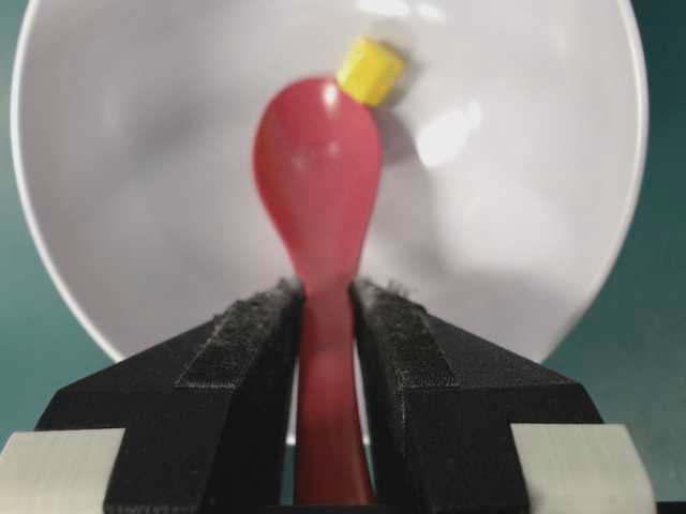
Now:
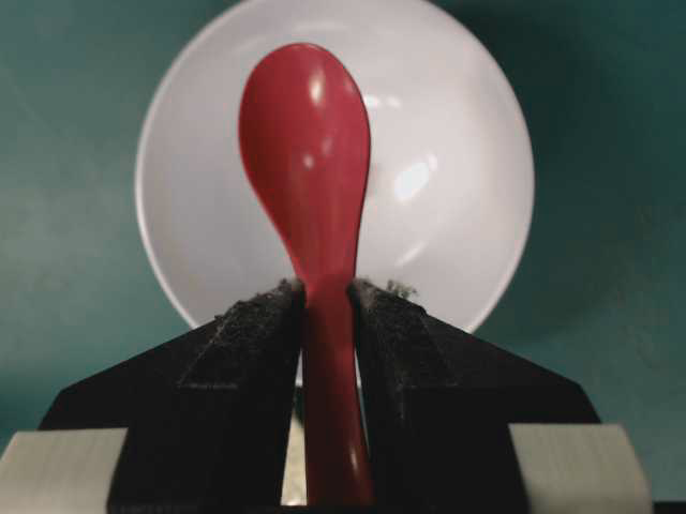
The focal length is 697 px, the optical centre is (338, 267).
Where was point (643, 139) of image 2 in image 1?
out of view
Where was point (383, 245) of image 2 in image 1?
[389, 224]
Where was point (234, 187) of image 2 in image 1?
[183, 111]
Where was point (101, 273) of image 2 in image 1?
out of view
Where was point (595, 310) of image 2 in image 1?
[666, 348]
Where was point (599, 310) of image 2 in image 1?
[671, 349]
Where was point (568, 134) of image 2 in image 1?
[672, 100]
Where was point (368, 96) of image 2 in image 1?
[398, 3]
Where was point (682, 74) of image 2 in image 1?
out of view
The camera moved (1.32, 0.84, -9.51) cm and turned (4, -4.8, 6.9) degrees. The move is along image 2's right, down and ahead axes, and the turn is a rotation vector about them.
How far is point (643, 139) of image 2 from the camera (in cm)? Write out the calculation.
Same point in image 1: out of view, so can't triangulate
Depth by eye: about 29.4 cm
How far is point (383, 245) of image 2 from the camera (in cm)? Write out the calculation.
Same point in image 1: (389, 224)
Lens distortion: small
With the camera's turn undone = (389, 224) rotated by (-4, 4.8, -6.9) degrees = (445, 263)
Parallax in x = 445 - 383 = 62 px
Pixels from centre = 445 - 338 = 107 px
Depth = (focal length * move right - pixels from centre * move ahead) / parallax = (697 * 1.32 - 107 * (-9.51)) / 62 = (920.04 - (-1017.57)) / 62 = 1937.61 / 62 = 31.3 cm
